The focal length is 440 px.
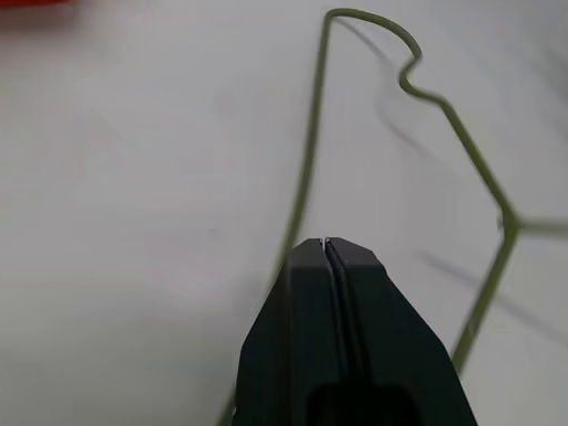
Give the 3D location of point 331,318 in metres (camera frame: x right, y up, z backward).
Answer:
(0.007, -0.016, -0.068)

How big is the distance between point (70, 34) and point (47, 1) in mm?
12

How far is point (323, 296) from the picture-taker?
7.2 cm

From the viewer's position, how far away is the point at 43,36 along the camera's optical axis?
0.478 feet

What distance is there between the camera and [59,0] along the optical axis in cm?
14.6

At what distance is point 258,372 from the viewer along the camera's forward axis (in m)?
0.063

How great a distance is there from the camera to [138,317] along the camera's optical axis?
0.127m

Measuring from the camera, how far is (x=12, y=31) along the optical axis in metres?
0.140

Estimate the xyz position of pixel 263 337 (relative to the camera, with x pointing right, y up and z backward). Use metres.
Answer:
(-0.003, -0.020, -0.069)

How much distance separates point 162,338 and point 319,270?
0.070 m

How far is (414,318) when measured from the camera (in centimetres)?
6.9

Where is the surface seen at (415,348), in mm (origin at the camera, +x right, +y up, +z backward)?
(19, -20, -64)

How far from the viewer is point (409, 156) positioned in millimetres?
206

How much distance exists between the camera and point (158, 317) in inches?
5.08
